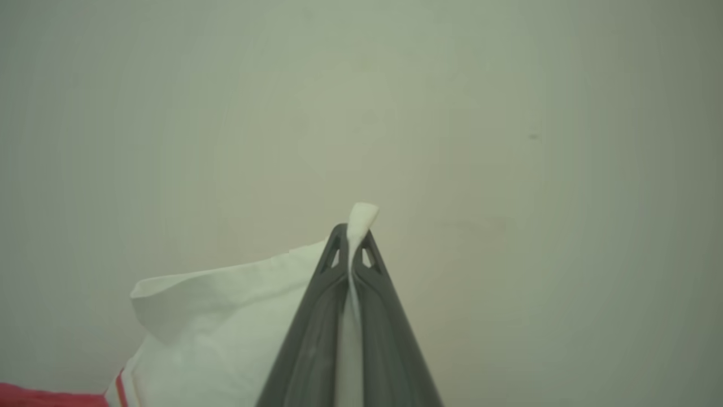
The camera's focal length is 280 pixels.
The spot at column 484, row 169 appears at a camera distance of 0.299 metres.
The range from the camera to the spot at column 482, row 181 is 0.300 metres.
Measured in 3D, the distance from the spot at column 484, row 169 to the spot at column 482, row 181 is 0.013 metres.
